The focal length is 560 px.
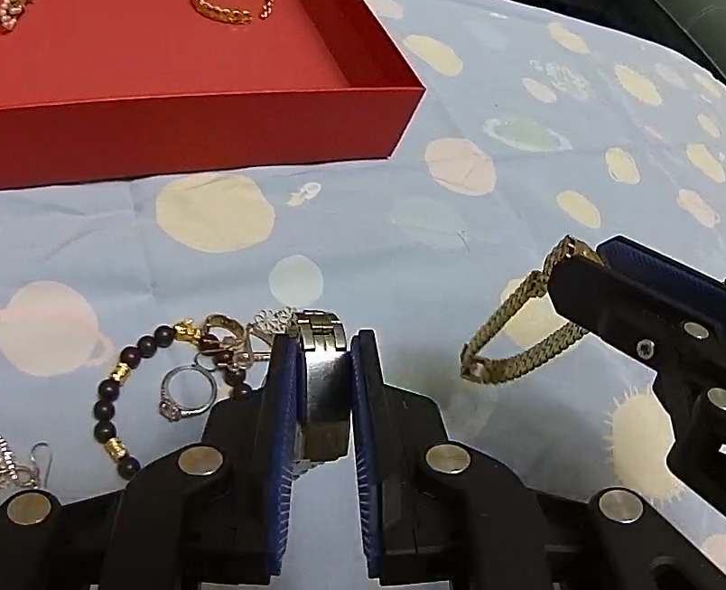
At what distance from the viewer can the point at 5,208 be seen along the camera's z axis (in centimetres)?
20.7

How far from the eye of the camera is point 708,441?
0.089 m

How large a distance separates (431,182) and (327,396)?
209 mm

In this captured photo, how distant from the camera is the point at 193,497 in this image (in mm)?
71

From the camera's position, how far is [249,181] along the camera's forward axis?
0.855ft

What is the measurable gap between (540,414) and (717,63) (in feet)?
3.534

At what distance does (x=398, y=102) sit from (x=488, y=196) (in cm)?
8.3

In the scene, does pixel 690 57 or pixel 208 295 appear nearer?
pixel 208 295

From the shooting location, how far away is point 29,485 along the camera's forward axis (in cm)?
15.9

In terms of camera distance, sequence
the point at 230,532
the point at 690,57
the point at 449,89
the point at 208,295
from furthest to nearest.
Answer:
the point at 690,57 → the point at 449,89 → the point at 208,295 → the point at 230,532

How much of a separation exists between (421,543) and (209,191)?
212 mm

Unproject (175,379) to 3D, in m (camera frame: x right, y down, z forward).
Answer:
(-0.069, 0.033, 0.201)

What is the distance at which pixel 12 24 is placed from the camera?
25.7 cm

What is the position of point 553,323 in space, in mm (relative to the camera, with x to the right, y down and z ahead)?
(97, 17, 275)

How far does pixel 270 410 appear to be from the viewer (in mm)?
91

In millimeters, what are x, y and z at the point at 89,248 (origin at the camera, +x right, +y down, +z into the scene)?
(-114, -17, 214)

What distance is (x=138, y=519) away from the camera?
0.208ft

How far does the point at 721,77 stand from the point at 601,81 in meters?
0.735

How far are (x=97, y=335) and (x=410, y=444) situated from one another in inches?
6.12

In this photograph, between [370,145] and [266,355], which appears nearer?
[266,355]

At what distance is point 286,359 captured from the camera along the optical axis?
108mm

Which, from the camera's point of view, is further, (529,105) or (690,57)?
(690,57)

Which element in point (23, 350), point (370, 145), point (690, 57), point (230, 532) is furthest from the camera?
point (690, 57)
